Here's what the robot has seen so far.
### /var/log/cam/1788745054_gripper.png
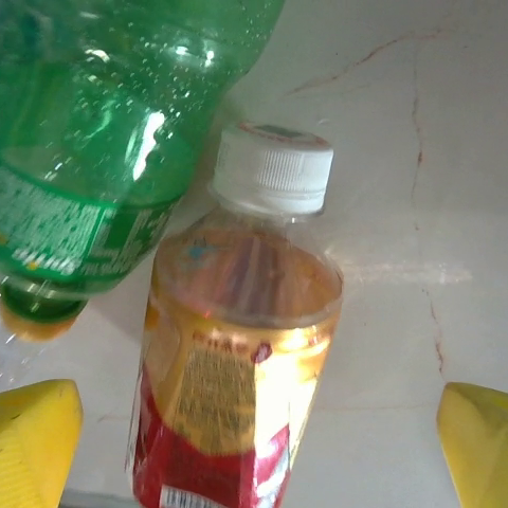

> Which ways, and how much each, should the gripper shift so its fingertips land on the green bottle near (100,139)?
3.6 cm left, then 5.4 cm up, then 2.5 cm forward
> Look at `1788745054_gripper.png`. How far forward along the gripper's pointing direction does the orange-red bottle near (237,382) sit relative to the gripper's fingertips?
about 1.3 cm
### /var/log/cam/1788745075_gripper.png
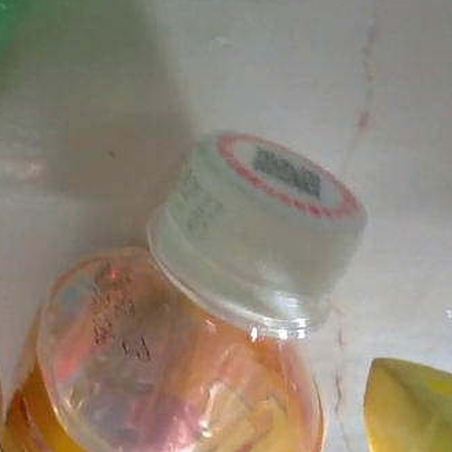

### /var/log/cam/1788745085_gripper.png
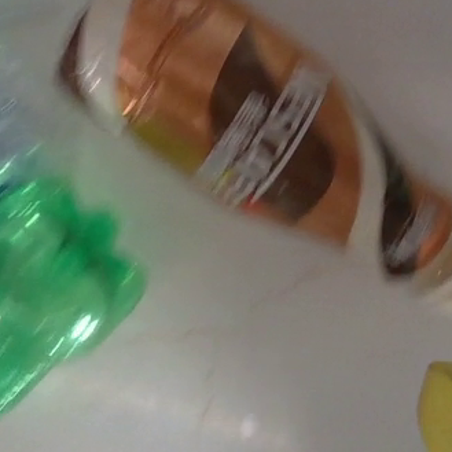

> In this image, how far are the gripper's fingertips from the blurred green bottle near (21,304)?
about 9.6 cm
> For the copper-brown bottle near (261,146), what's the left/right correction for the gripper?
2.3 cm right
